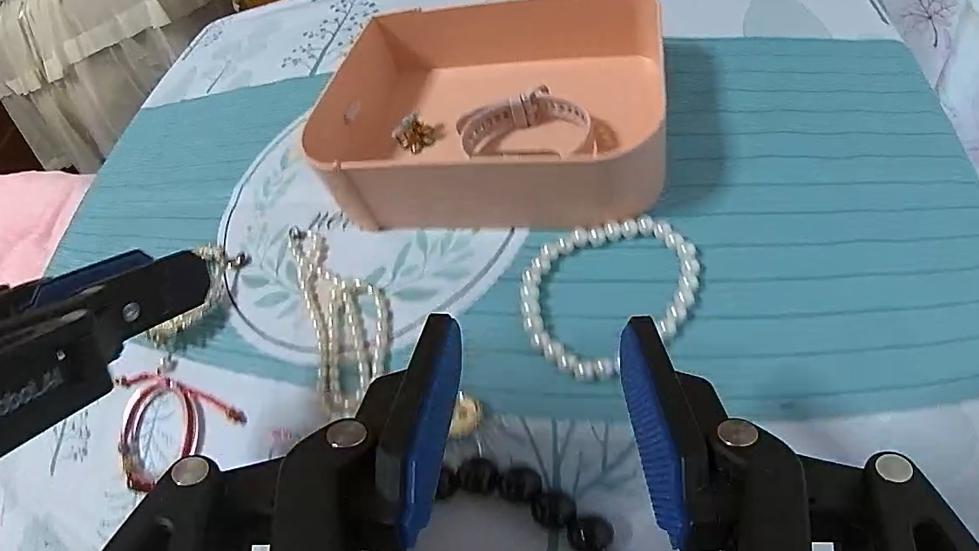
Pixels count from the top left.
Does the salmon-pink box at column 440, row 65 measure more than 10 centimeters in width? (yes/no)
Yes
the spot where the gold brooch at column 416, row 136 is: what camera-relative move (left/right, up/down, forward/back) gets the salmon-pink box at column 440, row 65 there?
Left by 0.4 centimeters / down by 5.3 centimeters / back by 4.6 centimeters
